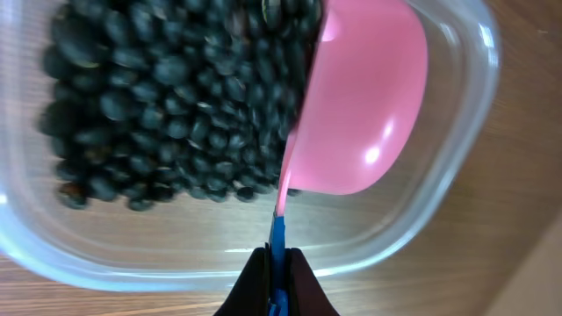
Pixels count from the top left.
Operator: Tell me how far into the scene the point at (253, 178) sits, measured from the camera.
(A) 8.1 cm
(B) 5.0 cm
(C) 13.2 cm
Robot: (C) 13.2 cm
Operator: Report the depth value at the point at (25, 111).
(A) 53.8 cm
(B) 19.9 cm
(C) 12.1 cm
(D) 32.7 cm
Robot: (C) 12.1 cm
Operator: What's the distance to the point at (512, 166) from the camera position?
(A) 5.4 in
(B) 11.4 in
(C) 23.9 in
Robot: (B) 11.4 in
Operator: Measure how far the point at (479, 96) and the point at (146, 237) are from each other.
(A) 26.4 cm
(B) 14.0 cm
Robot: (A) 26.4 cm
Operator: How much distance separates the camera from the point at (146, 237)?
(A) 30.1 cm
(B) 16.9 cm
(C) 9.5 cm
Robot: (B) 16.9 cm
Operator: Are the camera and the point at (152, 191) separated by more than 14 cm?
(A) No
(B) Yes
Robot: (A) No
